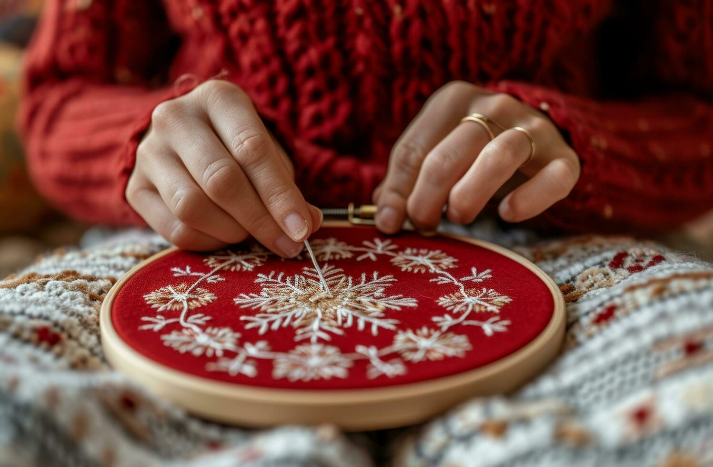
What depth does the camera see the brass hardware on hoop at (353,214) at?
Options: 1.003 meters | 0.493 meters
0.493 meters
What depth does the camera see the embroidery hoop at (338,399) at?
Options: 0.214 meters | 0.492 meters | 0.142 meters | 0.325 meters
0.325 meters
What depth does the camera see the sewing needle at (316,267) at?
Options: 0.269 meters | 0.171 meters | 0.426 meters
0.426 meters
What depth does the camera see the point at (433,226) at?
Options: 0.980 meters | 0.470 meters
0.470 meters
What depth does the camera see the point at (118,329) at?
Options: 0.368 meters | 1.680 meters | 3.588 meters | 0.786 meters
0.368 meters
